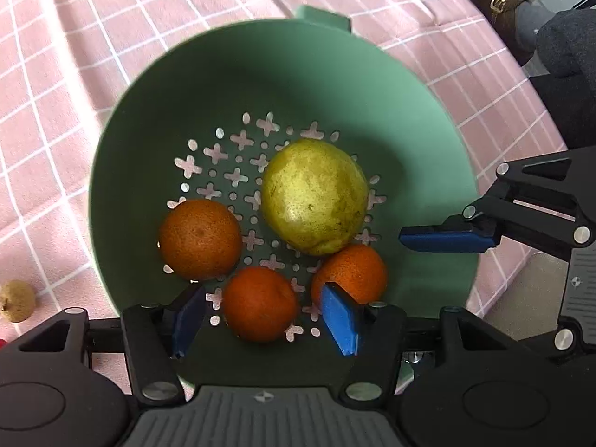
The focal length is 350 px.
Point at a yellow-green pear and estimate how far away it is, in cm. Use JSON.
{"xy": [315, 195], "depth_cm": 16.9}
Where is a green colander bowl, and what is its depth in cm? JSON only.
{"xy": [285, 74], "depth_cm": 20.1}
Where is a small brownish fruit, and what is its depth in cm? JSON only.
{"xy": [16, 301], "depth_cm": 16.6}
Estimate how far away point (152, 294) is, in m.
0.157
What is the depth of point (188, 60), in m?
0.162
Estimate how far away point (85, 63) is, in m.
0.227
